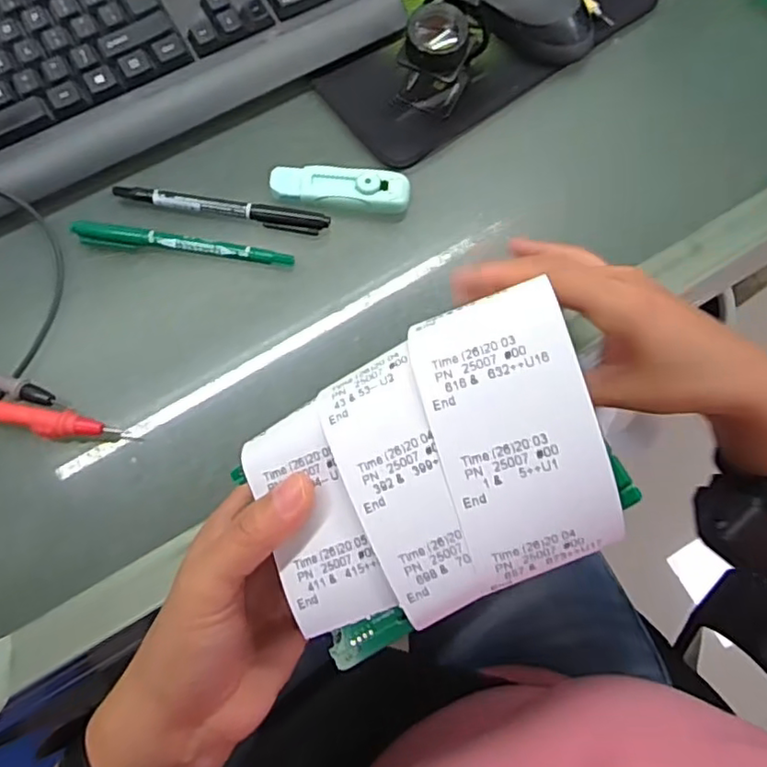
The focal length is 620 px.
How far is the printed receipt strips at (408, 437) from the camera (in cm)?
23.7
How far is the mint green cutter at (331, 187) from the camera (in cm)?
39.4
